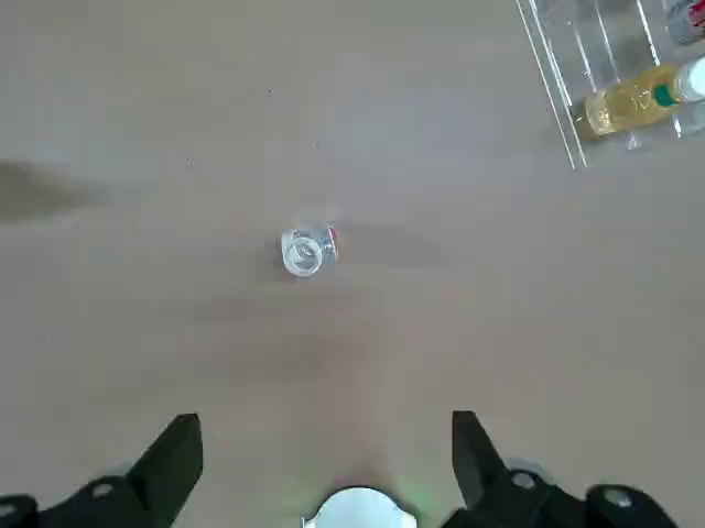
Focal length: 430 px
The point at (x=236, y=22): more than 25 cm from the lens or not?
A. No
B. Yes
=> B.
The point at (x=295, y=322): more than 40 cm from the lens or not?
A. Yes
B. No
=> A.
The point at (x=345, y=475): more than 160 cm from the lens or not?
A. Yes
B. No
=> B.
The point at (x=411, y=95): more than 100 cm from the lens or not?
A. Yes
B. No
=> B.
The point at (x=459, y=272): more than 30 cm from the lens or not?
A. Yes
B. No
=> A.
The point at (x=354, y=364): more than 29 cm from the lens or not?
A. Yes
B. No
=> A.
